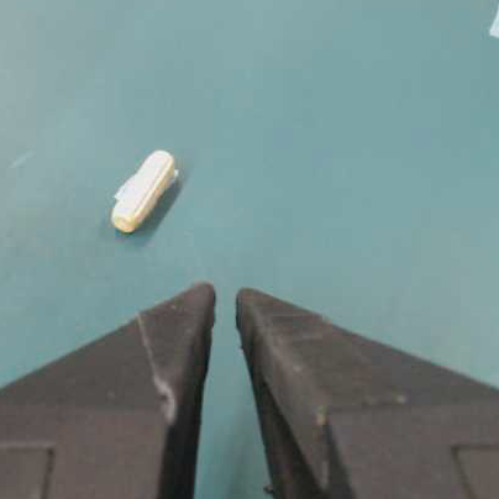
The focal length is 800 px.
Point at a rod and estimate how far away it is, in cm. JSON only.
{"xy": [143, 193], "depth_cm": 20.7}
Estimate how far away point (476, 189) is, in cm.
23.5
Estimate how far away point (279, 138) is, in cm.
23.1
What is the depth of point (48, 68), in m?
0.228
